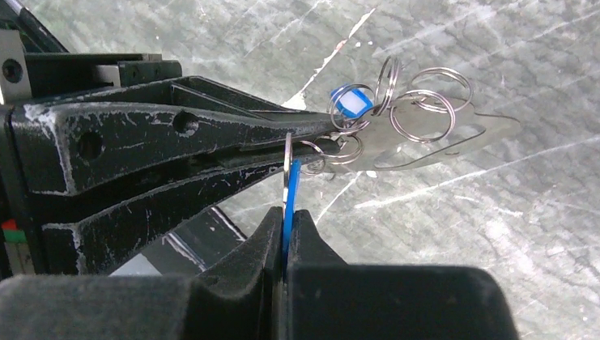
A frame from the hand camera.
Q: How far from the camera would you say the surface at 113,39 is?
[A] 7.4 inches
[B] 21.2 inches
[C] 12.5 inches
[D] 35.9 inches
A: [C]
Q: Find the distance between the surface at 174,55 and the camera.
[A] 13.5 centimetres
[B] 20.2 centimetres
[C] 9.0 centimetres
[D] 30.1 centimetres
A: [D]
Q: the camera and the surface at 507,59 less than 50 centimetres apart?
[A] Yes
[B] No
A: [A]
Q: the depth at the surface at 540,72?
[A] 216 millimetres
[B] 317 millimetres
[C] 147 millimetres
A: [A]
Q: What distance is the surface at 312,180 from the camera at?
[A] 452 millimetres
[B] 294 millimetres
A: [B]
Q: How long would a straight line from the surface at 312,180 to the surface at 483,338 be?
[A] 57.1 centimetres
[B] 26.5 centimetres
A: [B]
